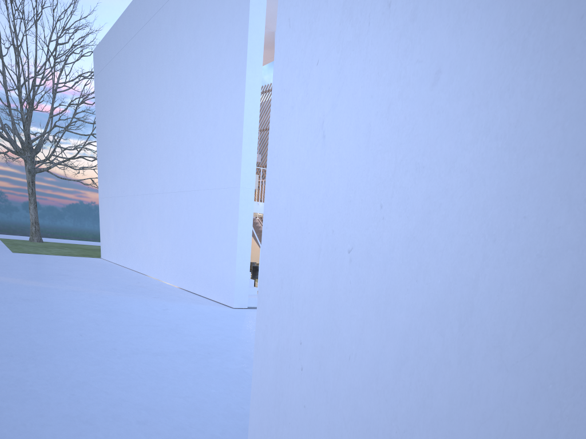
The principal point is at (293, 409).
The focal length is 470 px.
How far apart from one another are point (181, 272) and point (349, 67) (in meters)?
6.74

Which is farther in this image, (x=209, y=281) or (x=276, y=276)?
(x=209, y=281)

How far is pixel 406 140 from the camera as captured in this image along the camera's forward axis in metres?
0.81

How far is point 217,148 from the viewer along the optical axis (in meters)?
5.78

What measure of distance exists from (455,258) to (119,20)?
429 inches

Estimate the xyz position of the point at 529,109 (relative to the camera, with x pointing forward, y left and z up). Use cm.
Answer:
(63, -32, 40)

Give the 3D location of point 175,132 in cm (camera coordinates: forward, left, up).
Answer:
(685, 170, 402)

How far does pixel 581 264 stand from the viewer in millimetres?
600

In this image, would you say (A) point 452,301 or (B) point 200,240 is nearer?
(A) point 452,301

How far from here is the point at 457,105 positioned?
72 cm

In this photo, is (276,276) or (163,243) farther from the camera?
(163,243)

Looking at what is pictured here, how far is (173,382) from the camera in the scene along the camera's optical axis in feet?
9.23

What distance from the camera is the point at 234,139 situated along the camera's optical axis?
5.40 meters

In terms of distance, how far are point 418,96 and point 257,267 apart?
7.29 meters

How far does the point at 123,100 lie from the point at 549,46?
10380 millimetres

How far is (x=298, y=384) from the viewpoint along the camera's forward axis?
1.18m

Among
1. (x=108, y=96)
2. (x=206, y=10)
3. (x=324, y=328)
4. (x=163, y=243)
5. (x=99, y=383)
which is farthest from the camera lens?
(x=108, y=96)

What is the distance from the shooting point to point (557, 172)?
0.61 meters

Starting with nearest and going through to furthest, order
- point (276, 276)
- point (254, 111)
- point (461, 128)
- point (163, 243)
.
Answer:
1. point (461, 128)
2. point (276, 276)
3. point (254, 111)
4. point (163, 243)

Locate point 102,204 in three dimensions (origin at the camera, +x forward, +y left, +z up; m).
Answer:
(11.10, 4.50, 4.82)

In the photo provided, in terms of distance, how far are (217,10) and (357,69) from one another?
610 centimetres

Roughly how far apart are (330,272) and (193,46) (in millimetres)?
6795

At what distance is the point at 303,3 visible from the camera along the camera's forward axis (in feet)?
3.31
